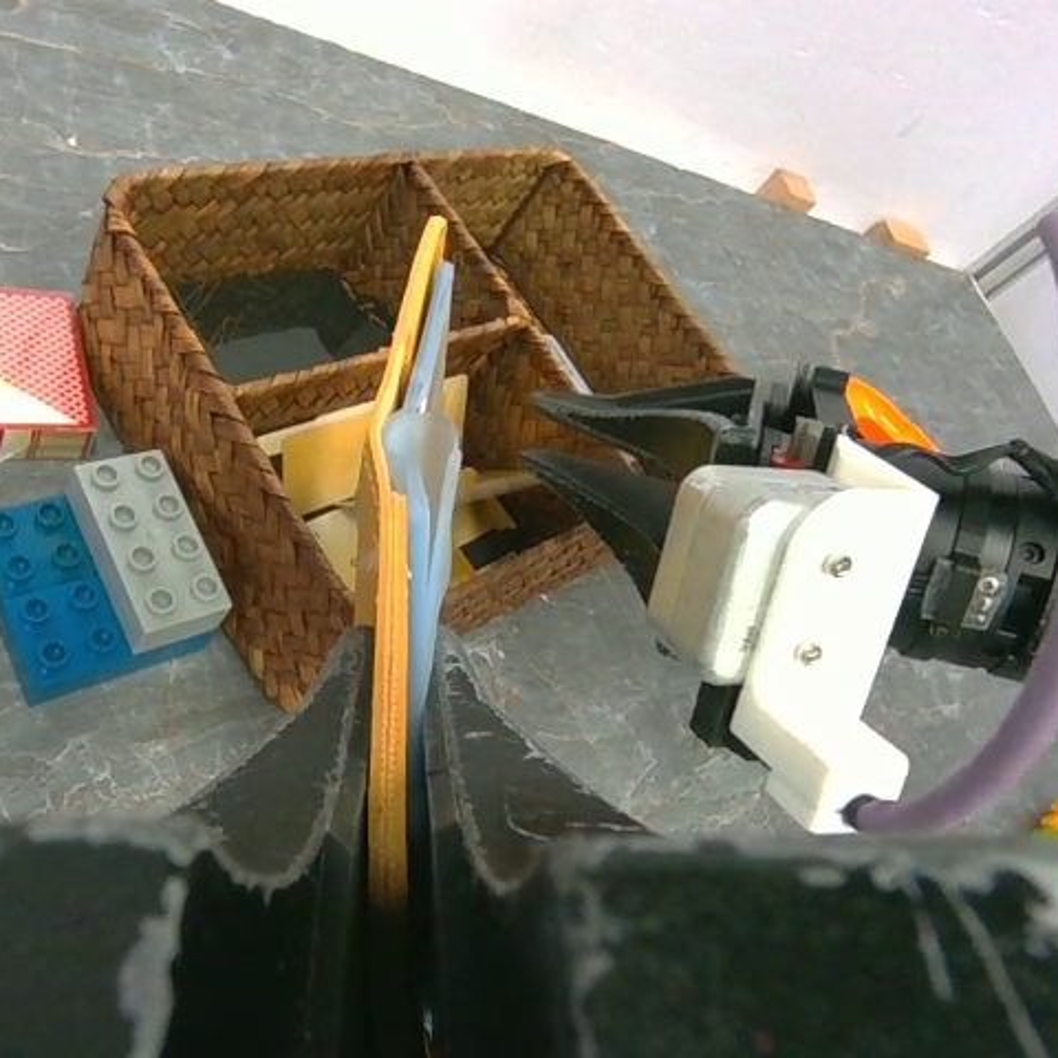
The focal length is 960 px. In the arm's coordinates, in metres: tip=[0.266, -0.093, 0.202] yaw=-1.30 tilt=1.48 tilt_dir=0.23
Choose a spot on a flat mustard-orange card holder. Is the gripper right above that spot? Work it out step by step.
Flat mustard-orange card holder: at (391, 463)
Where the gripper would land: (137, 907)
Gap right in the picture ~ -0.012 m (as if seen from straight overhead; perspective puts the point's pixel right of the landing spot)
Gap up in the picture ~ 0.016 m
Picture right, in the arm's axes = (cos(yaw), sin(yaw)) = (cos(-1.30), sin(-1.30)) = (0.267, -0.964)
Picture up, in the arm's axes = (-sin(yaw), cos(yaw)) = (0.964, 0.267)
Move = gap right * picture right + gap up * picture up = -0.012 * (0.267, -0.964) + 0.016 * (0.964, 0.267) = (0.012, 0.016) m
New position = tip + move = (0.266, -0.093) + (0.012, 0.016) = (0.278, -0.077) m
Distance to move = sqrt(0.012**2 + 0.016**2) = 0.02000 m
Lined up (within 0.02 m)? 0.02000 >= 0.02, so no
